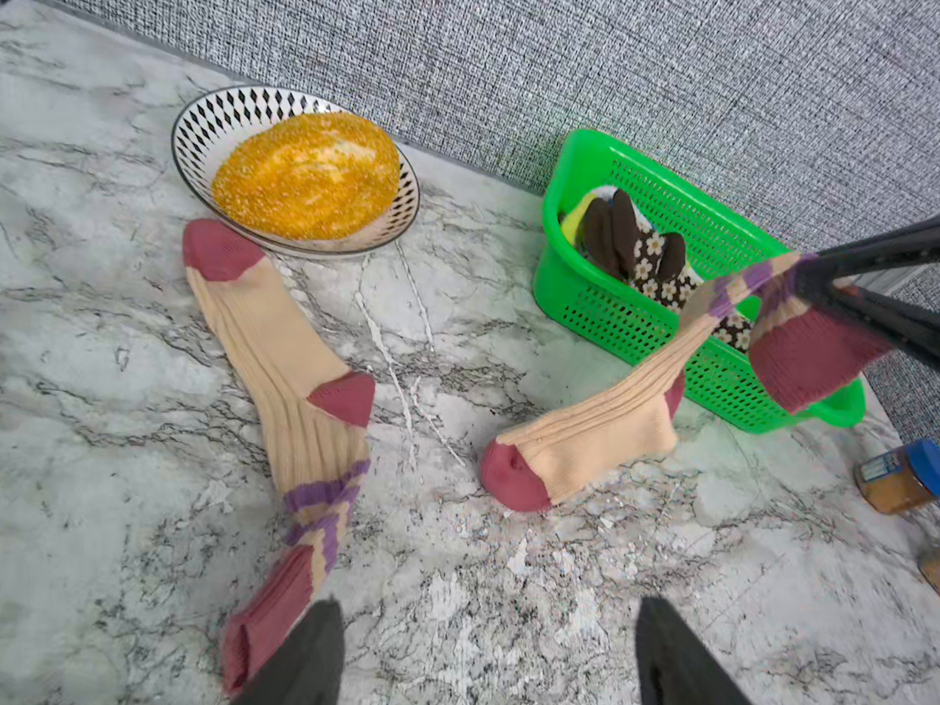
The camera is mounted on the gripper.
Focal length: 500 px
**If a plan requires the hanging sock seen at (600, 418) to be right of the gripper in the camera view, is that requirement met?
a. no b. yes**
b

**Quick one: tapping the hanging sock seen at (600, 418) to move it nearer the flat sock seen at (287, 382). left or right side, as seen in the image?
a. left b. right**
b

